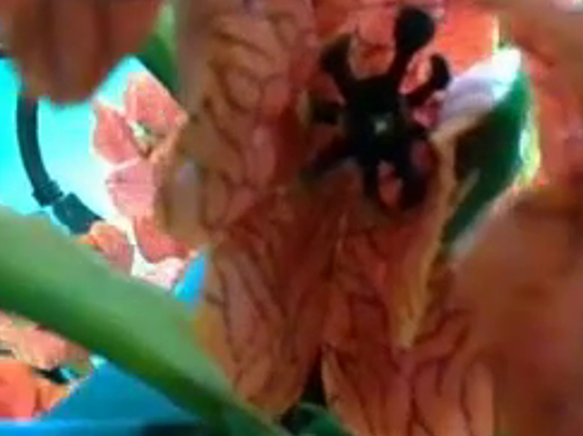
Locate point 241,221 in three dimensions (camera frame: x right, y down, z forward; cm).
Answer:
(-0.5, 0.0, 7.9)

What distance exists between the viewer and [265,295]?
79 mm

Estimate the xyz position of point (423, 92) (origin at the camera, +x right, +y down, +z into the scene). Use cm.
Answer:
(1.3, -1.3, 8.0)

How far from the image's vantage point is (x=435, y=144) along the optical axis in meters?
0.080

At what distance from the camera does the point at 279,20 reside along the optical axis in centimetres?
7.4

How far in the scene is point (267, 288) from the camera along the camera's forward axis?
79mm

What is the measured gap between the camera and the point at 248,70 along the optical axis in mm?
75

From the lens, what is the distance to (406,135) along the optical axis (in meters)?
0.080

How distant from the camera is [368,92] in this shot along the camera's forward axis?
7.9cm

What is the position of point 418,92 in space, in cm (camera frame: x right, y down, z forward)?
(1.3, -1.3, 8.0)

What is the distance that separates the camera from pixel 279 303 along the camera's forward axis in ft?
0.260

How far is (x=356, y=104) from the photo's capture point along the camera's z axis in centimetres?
7.9
